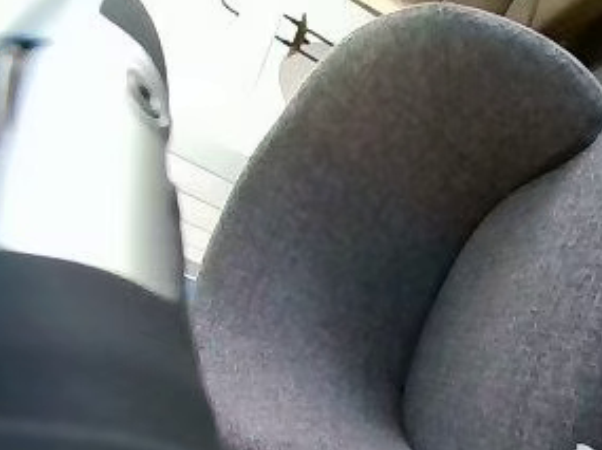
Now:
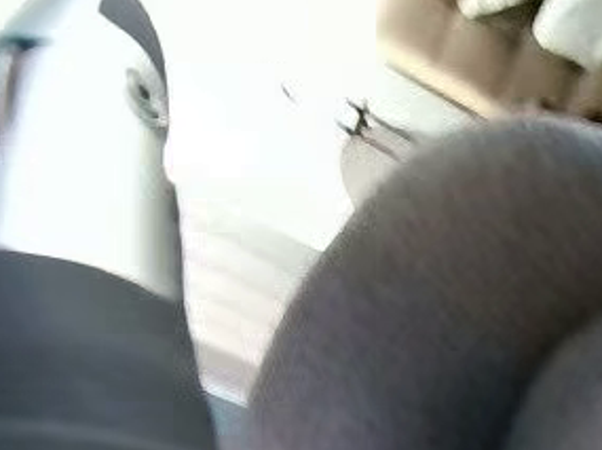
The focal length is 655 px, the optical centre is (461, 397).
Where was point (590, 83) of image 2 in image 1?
[519, 5]
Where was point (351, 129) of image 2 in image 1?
[289, 42]
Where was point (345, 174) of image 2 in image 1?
[283, 83]
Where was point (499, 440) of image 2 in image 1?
[427, 310]
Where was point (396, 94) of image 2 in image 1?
[332, 9]
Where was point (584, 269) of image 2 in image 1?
[492, 146]
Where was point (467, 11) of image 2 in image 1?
out of view
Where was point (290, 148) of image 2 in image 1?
[228, 61]
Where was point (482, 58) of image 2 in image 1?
out of view
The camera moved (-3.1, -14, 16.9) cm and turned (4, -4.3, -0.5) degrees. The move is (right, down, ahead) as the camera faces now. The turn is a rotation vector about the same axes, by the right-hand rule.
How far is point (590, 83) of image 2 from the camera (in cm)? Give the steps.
Match in image 1: (519, 5)
Lens distortion: too large to triangulate
Depth ≈ 200.0 cm
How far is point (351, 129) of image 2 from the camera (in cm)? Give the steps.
Match in image 1: (289, 42)
Lens distortion: too large to triangulate
Depth ≈ 205.9 cm
